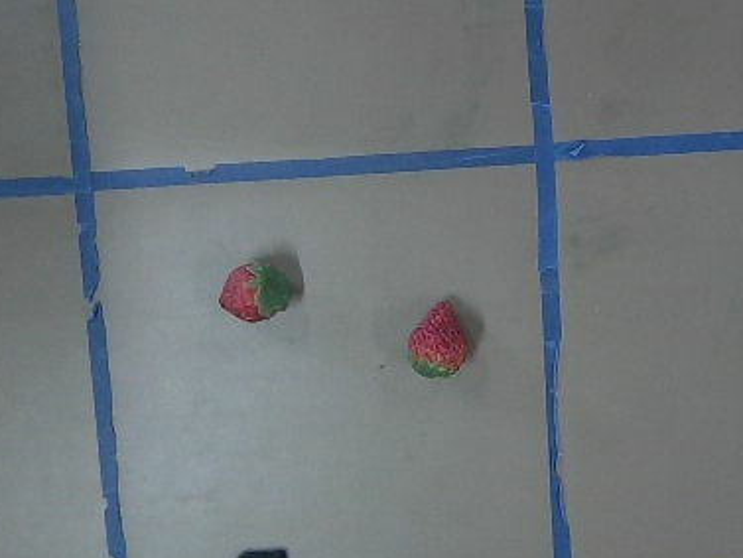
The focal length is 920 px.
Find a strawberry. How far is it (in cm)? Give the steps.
Location: (436, 344)
Edges: (414, 369), (460, 323)
Size in the image = sqrt((460 - 414)^2 + (369 - 323)^2) = 65 px
Actual size ≈ 3.4 cm
Depth = focal length * actual size / size in the image = 920 * 3.4 / 65 = 48.1 cm
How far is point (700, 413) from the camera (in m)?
0.500
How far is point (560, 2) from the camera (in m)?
0.477
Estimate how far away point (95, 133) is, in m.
0.481
